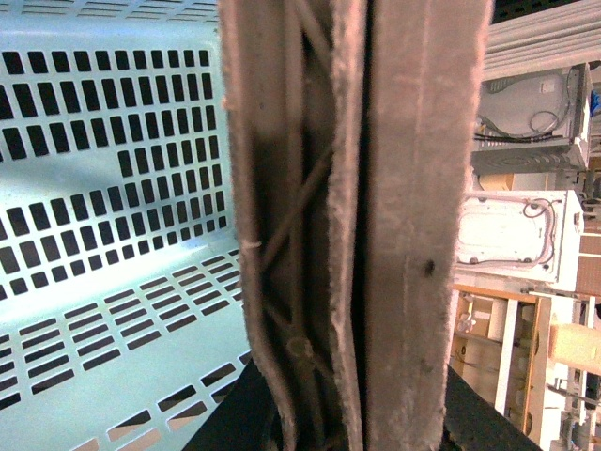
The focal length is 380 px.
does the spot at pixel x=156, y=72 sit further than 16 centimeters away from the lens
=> Yep.
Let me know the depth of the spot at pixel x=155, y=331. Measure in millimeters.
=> Roughly 273 millimeters.
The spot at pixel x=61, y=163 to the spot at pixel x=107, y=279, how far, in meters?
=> Roughly 0.101 meters.
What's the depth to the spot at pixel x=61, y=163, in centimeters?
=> Roughly 26.7 centimeters.
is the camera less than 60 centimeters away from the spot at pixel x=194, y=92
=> Yep.
